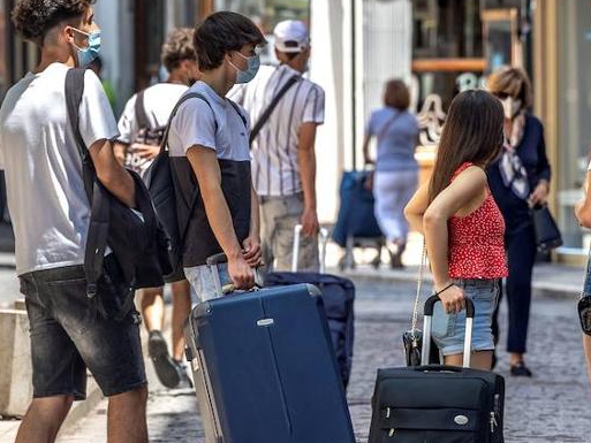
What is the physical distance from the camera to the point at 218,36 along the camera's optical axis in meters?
17.4

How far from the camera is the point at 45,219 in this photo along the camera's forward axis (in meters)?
14.9

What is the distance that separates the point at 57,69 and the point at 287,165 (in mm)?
7268

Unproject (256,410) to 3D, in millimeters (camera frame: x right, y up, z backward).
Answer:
(-140, -678, -15879)

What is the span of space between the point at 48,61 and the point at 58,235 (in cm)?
65

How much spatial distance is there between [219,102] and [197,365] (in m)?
1.55

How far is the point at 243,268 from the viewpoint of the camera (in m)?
16.8

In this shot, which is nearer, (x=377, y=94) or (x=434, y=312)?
(x=434, y=312)

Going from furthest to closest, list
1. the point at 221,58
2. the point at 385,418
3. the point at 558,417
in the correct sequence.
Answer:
the point at 558,417
the point at 221,58
the point at 385,418

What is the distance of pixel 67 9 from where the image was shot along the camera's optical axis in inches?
598

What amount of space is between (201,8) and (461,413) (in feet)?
163

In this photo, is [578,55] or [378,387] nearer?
[378,387]

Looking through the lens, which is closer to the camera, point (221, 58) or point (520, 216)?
point (221, 58)

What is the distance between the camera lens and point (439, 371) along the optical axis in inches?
586

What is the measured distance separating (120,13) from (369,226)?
23.6 metres

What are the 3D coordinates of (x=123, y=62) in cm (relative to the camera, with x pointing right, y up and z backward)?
(-254, 236, -6550)

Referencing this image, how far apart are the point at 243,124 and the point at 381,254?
1127 inches

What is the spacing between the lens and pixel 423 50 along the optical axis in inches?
2276

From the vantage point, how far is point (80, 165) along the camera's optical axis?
14964 mm

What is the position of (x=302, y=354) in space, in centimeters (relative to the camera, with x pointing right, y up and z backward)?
(3, -49, -1605)

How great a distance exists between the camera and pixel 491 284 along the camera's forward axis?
653 inches

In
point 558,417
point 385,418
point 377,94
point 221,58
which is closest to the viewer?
point 385,418

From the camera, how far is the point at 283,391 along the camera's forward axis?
15940 mm
